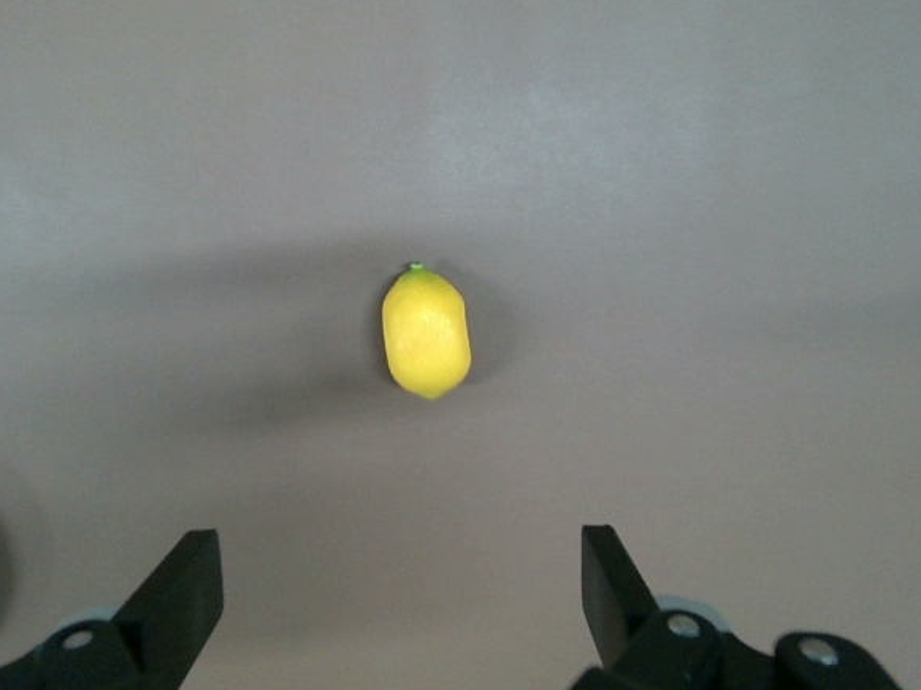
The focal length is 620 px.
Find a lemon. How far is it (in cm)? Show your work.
Position in the image: (427, 340)
Edges: (417, 263), (433, 398)
Size in the image = √((433 − 417)² + (398 − 263)²) = 136 px
Actual size ≈ 9.4 cm
Distance from the camera = focal length × actual size ÷ size in the image = 620 × 9.4 ÷ 136 = 42.9 cm
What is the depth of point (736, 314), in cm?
45.2
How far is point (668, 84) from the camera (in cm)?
42.2
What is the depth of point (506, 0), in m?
0.412
